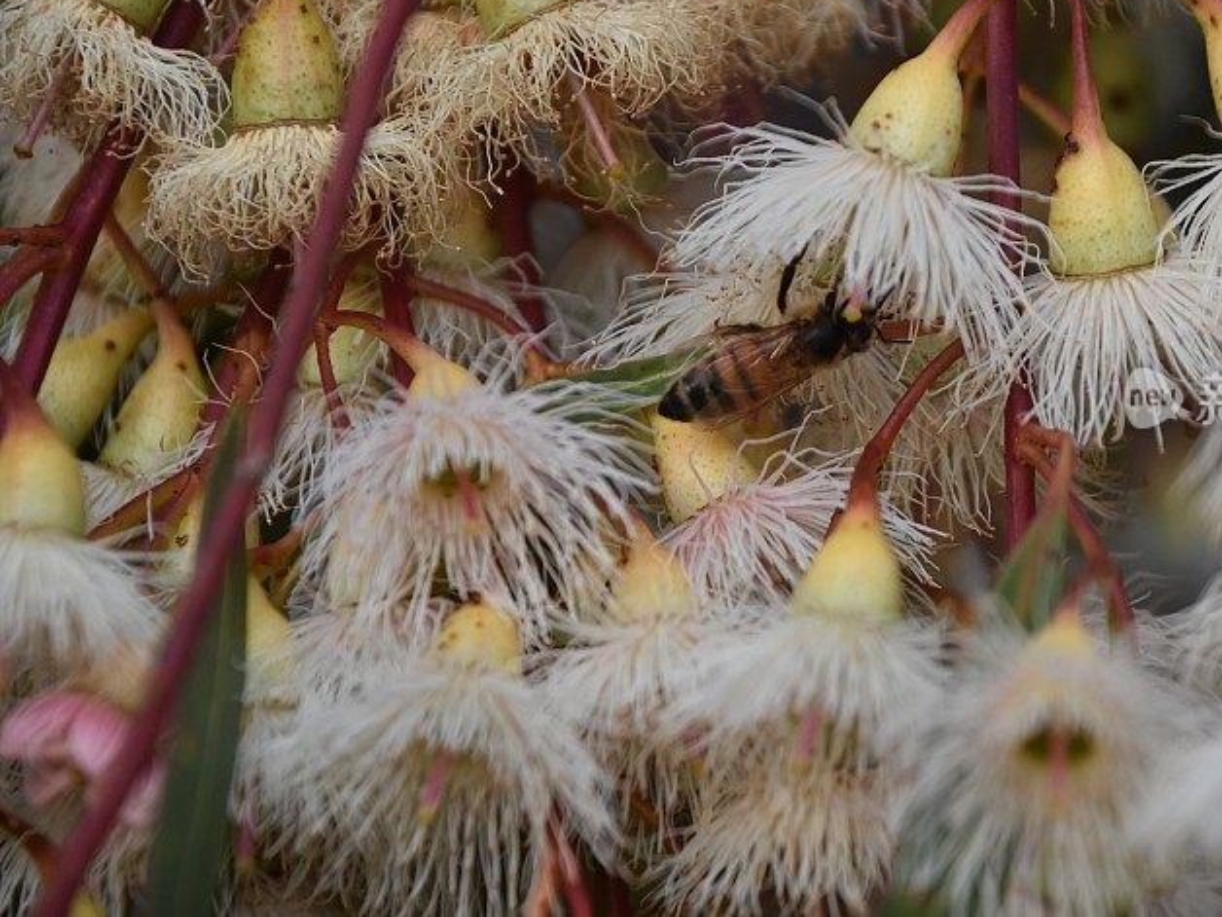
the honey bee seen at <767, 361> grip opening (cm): 0.4
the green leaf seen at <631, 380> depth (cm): 18.0
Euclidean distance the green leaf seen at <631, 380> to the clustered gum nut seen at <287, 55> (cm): 2.9
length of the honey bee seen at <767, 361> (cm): 1.4
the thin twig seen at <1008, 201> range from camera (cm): 17.5
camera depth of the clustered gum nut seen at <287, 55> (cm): 18.0
